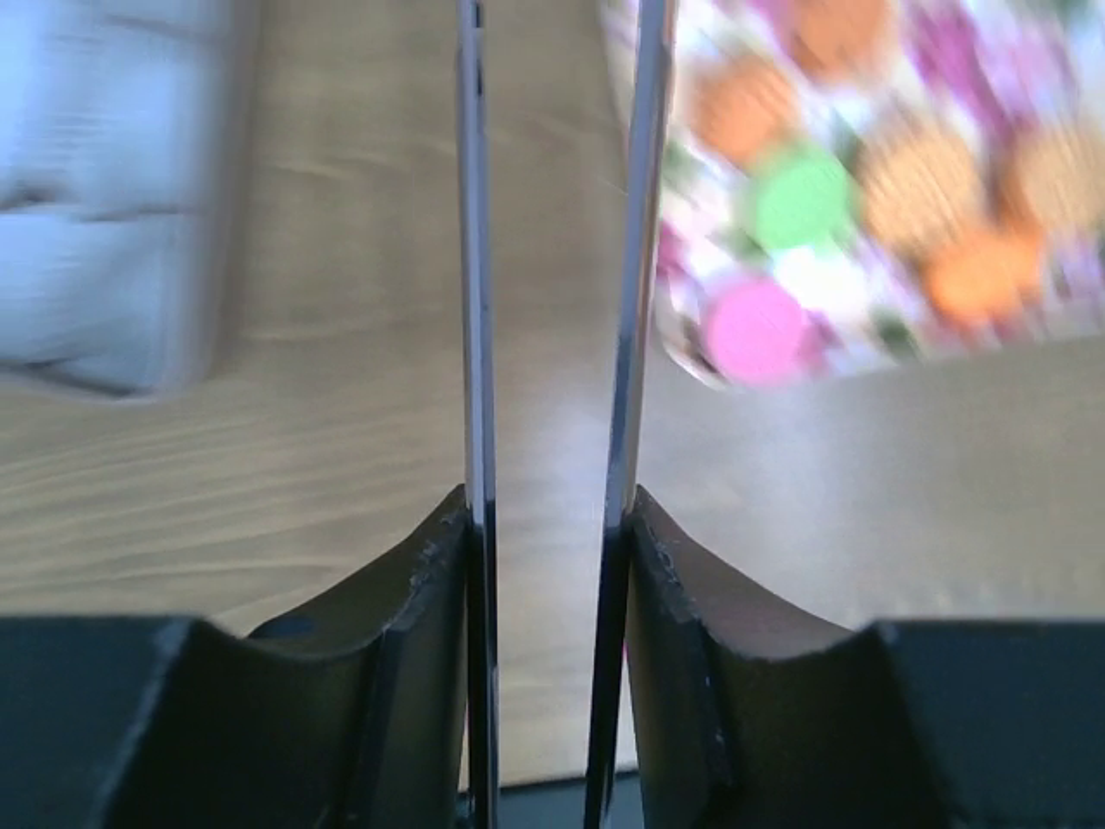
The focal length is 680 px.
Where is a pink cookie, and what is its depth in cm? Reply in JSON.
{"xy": [753, 329], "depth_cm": 27.4}
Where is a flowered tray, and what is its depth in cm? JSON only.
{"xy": [884, 173], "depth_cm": 26.3}
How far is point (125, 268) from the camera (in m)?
0.262
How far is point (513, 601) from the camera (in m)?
0.318
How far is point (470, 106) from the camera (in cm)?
26.7
